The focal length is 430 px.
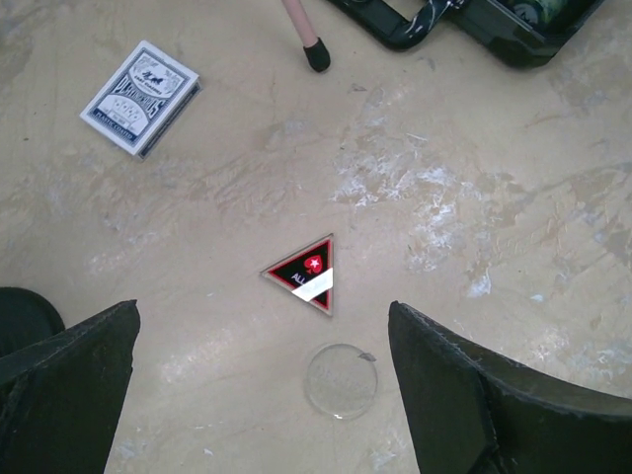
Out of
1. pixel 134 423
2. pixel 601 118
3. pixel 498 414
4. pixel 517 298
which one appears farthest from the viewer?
pixel 601 118

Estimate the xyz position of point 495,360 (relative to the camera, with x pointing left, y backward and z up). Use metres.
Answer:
(-0.039, -0.096, -0.027)

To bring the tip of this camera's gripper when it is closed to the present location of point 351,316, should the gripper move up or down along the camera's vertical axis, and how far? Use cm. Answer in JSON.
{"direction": "down", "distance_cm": 4.0}

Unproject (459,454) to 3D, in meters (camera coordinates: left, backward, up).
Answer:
(-0.031, -0.092, -0.047)

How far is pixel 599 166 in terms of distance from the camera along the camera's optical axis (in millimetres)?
387

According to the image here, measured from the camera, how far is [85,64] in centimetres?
38.6

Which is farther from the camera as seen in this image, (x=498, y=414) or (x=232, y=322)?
(x=232, y=322)

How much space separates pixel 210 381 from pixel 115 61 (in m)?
0.31

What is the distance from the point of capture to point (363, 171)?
0.38m

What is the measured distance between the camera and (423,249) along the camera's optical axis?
0.37 meters

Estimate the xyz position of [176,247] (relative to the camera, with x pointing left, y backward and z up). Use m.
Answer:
(0.121, -0.357, -0.009)

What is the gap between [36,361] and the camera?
85 mm

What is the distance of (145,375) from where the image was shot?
335 millimetres

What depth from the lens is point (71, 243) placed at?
0.35 m

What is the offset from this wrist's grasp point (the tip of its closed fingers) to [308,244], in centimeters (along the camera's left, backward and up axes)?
(-1.2, -21.3, 1.9)

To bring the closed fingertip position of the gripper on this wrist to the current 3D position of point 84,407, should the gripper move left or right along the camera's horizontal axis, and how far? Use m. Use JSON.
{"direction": "left", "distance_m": 0.039}

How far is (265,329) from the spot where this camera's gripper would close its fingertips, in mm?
208

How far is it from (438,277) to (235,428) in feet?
0.68

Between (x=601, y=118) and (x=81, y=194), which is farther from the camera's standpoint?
(x=601, y=118)

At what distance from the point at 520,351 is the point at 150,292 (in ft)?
1.01

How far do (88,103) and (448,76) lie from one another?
0.33 metres

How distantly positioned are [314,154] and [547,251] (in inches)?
8.45

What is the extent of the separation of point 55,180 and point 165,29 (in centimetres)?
17.6

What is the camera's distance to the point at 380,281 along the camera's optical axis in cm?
35.9

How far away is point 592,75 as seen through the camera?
0.40 m

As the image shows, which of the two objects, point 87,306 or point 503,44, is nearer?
point 87,306

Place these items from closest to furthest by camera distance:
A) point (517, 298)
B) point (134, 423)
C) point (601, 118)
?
point (134, 423) → point (517, 298) → point (601, 118)
